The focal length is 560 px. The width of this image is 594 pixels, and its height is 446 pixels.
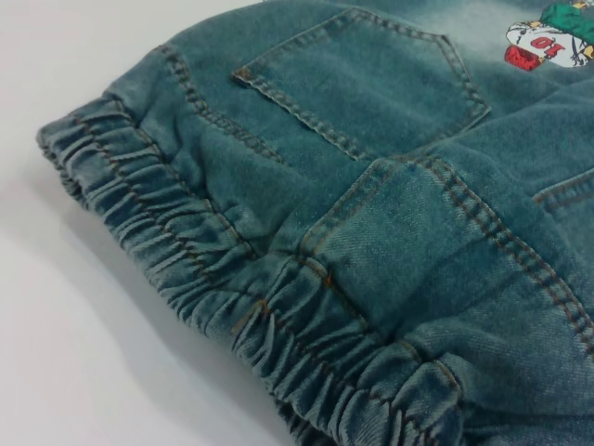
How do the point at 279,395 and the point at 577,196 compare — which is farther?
the point at 577,196

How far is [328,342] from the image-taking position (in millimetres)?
216

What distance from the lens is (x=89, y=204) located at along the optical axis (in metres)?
0.252

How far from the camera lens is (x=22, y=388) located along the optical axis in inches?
8.16

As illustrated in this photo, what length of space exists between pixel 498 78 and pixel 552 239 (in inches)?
6.39

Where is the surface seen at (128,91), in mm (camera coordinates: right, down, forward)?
(-82, -68, 288)

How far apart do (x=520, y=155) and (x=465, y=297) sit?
90mm

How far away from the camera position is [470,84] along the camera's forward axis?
0.354 m

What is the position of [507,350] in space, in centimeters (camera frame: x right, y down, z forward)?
(8.0, 4.6, 21.2)

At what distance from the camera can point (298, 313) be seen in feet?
0.716

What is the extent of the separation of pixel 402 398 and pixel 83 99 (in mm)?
227

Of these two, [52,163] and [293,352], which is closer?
[293,352]

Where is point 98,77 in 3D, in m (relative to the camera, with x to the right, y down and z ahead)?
(-0.109, -0.084, 0.325)

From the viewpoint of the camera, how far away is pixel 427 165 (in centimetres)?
24.8

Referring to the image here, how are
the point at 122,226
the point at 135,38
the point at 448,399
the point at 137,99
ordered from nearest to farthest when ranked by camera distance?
the point at 448,399 → the point at 122,226 → the point at 137,99 → the point at 135,38

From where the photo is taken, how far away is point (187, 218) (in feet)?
0.825

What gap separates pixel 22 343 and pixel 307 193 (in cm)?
13.2

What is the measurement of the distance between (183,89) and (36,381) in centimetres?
16.0

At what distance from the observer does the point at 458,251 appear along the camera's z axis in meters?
0.231

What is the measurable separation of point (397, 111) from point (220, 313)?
0.548 feet

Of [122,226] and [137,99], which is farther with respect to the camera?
[137,99]

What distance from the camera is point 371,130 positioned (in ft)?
1.004

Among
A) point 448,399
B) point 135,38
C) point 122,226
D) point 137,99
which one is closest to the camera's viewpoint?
point 448,399
